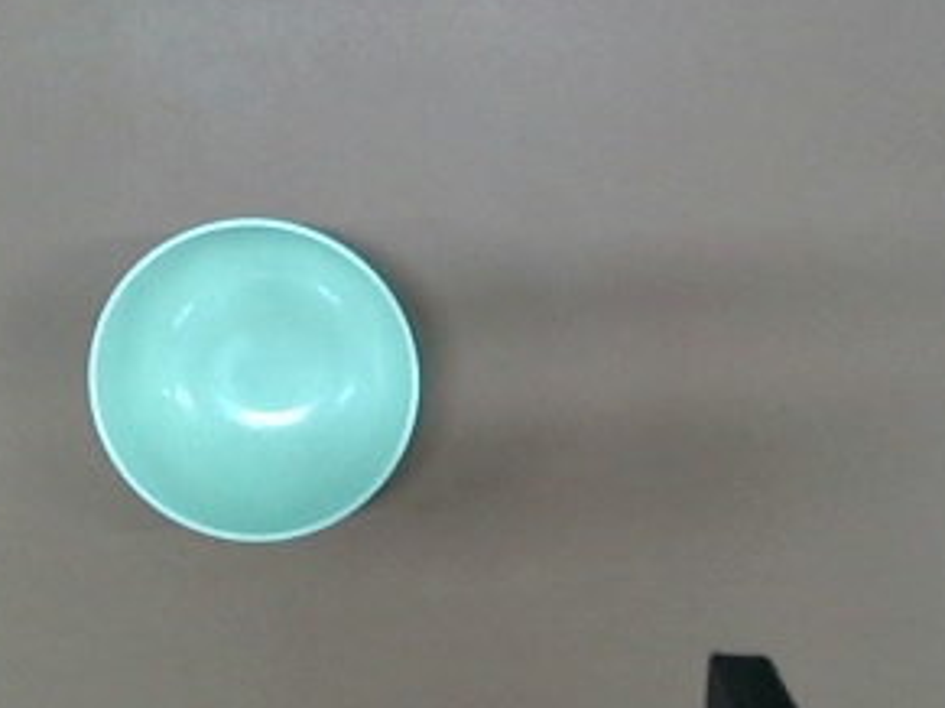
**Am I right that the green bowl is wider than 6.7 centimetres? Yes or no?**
yes

